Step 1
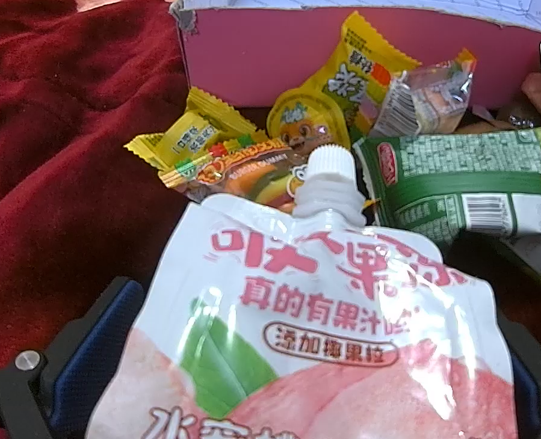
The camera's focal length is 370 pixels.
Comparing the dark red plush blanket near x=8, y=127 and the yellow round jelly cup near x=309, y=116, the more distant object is the dark red plush blanket.
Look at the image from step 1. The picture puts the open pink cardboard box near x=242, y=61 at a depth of 0.142 m.
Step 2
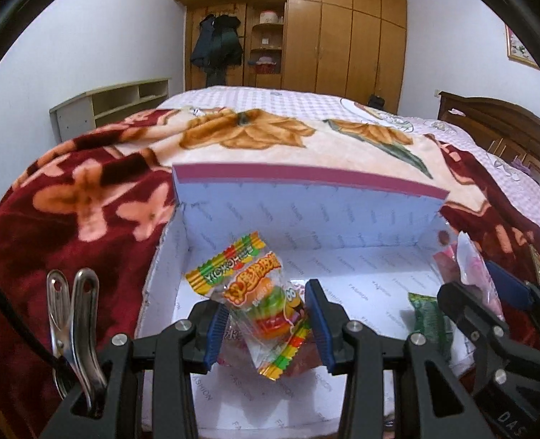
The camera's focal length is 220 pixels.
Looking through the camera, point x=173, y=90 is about 2.375 m away.
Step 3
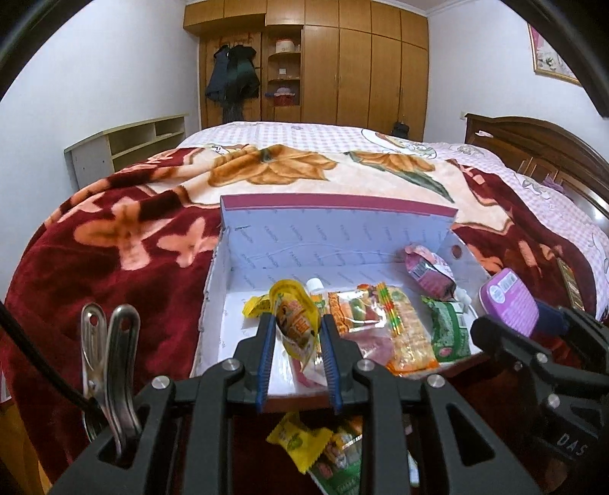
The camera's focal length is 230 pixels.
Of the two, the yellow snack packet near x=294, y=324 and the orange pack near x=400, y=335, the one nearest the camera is the yellow snack packet.
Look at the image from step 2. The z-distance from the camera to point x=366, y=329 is 0.072 m.
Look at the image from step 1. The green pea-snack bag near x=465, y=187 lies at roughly 0.098 m from the camera.
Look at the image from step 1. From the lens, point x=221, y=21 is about 0.128 m away.
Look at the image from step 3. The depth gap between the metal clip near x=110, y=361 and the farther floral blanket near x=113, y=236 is 0.195 m.
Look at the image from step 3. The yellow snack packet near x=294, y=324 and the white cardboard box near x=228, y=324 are 0.112 m apart.
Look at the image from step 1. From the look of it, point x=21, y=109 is 0.171 m from the camera.
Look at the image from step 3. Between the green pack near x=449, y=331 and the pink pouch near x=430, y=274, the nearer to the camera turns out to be the green pack.
